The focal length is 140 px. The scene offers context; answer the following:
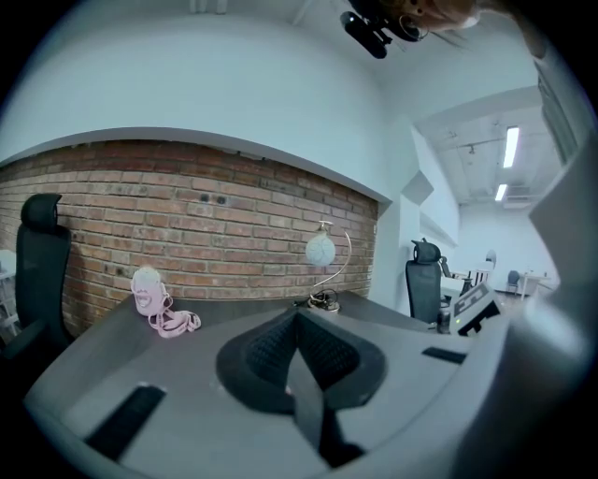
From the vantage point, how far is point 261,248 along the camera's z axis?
63.3cm

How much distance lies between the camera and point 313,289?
2.532 feet

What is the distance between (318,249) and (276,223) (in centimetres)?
24.2

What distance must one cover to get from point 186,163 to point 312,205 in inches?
25.20

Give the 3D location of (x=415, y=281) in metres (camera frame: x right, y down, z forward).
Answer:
(0.749, 0.268, 0.737)

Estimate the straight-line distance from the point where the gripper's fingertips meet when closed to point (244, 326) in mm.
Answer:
423

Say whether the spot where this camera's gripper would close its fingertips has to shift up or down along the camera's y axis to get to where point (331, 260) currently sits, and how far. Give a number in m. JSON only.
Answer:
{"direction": "down", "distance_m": 0.036}

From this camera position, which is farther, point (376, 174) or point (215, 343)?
point (376, 174)

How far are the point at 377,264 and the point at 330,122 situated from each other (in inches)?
39.27

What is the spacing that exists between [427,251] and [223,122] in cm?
137.8

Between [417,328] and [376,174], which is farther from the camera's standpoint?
[376,174]

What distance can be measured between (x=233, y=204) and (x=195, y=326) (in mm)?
482

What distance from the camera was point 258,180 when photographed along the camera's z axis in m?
0.614

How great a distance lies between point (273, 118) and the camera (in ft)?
1.607

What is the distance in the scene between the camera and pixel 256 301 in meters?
0.607

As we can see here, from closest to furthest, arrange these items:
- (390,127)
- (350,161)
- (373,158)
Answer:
(350,161)
(373,158)
(390,127)

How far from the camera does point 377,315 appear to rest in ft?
1.820

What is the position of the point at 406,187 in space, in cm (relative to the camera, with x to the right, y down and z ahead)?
(76.6, -36.9, 82.5)

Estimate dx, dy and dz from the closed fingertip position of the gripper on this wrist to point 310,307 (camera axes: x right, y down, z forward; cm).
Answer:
(4.4, 24.6, 47.6)

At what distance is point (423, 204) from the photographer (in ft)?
4.037

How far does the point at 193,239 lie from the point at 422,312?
137.5cm

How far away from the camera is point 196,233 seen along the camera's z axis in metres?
0.507

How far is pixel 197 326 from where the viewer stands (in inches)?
13.12

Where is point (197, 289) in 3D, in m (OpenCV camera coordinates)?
(-0.431, 0.213, 0.508)

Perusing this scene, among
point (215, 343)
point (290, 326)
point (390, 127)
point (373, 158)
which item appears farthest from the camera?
point (390, 127)

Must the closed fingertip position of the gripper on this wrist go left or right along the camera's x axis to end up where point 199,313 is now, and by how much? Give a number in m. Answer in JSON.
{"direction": "left", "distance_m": 0.368}

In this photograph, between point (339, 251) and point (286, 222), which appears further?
point (339, 251)
